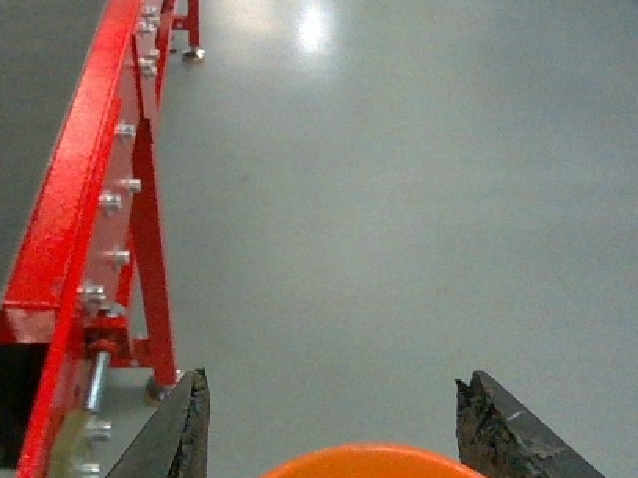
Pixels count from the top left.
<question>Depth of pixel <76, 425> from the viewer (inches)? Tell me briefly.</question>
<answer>The distance from the camera to pixel <76, 425> is 12.2 in.</answer>
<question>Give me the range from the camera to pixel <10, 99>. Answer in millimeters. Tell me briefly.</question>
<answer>The estimated depth of pixel <10, 99> from the camera is 477 mm.</answer>
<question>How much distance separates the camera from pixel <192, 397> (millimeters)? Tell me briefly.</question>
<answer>Pixel <192, 397> sits 90 mm from the camera.</answer>
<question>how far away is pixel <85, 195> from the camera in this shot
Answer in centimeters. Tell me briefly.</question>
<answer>From the lens, pixel <85, 195> is about 40.1 cm away.</answer>
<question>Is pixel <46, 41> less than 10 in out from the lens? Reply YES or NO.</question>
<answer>NO.</answer>
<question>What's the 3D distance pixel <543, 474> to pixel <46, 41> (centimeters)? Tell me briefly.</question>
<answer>The direct distance between pixel <543, 474> and pixel <46, 41> works out to 59.5 cm.</answer>
